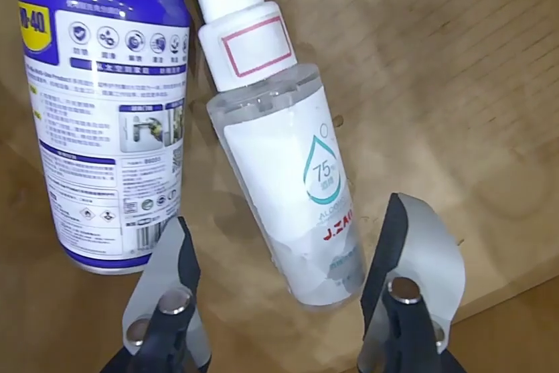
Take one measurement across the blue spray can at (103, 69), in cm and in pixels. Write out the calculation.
Physical span ≈ 4.5 cm
Edge pixels: (27, 78), (188, 59)
Span in pixels = √((188 − 27)² + (78 − 59)²) = 162 px
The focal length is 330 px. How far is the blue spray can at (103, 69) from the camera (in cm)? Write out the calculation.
Depth = focal length × physical span / span in pixels = 330 × 4.5 / 162 = 9.2 cm
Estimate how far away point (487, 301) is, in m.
0.195
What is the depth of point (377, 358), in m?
0.080
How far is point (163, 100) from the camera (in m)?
0.100
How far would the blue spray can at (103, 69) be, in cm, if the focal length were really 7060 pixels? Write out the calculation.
Depth = focal length × physical span / span in pixels = 7060 × 4.5 / 162 = 196.1 cm
